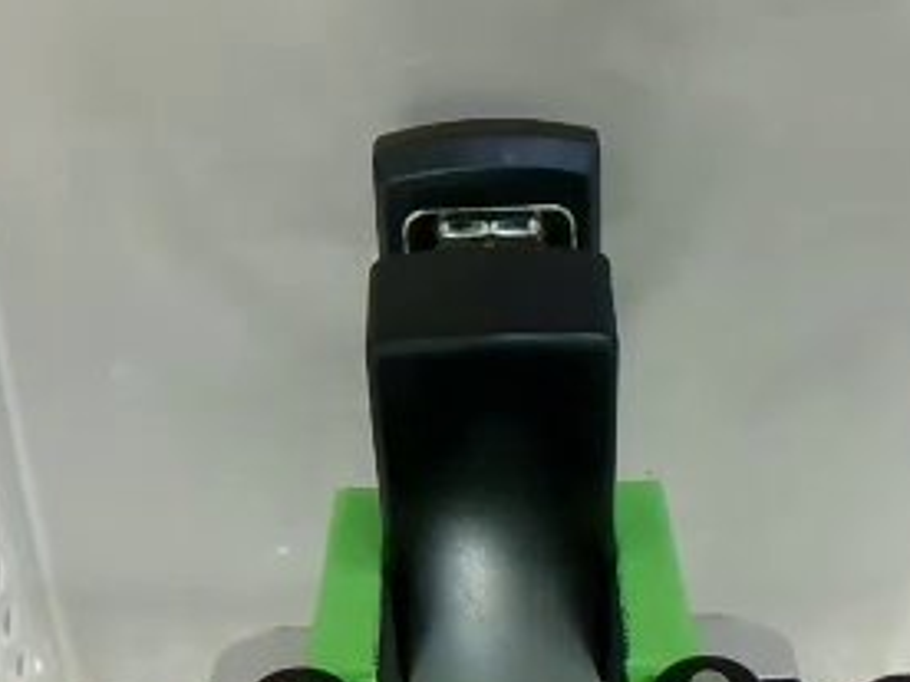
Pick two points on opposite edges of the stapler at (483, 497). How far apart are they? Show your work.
Actual span ≈ 2.5 cm
Edge pixels: (382, 501), (616, 493)
Apparent span = √((616 − 382)² + (501 − 493)²) = 234 px
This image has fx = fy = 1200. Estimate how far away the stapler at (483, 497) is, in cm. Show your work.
Depth = focal length × actual span / apparent span = 1200 × 2.5 / 234 = 12.8 cm
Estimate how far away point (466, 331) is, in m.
0.121
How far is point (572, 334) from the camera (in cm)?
12.1
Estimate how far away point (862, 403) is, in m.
0.213
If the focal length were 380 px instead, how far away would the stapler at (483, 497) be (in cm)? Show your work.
Depth = focal length × actual span / apparent span = 380 × 2.5 / 234 = 4.1 cm
